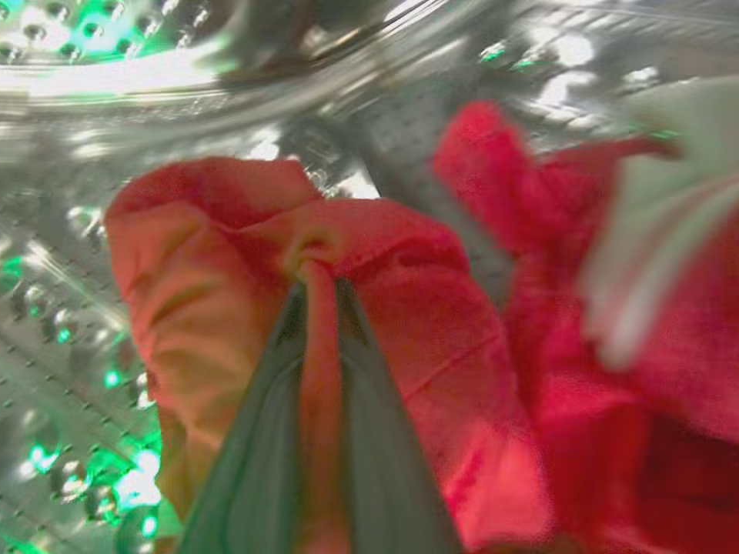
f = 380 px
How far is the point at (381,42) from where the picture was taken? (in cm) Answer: 23.0 cm
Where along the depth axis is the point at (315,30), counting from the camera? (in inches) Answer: 8.6 in
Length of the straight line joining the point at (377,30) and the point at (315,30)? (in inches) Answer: 1.5 in
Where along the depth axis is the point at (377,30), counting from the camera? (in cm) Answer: 22.7 cm
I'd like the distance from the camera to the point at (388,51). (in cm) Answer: 23.2 cm
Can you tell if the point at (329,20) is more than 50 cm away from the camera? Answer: No
